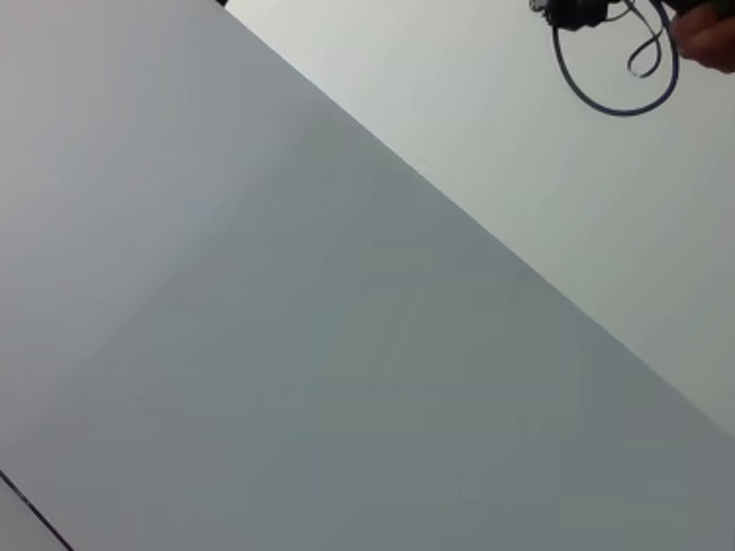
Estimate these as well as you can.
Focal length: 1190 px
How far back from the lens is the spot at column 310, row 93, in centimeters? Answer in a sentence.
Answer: The spot at column 310, row 93 sits about 101.5 cm away.
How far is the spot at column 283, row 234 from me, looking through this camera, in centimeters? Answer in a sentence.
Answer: I'd estimate 99.2 cm.
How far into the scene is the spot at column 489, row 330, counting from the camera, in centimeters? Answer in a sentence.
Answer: It's 93.4 cm away.
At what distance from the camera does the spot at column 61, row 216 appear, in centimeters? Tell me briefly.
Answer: About 104.9 cm.
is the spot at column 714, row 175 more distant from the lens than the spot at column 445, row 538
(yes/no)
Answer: yes
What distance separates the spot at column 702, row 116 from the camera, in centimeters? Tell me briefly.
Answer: About 197.3 cm from the camera.
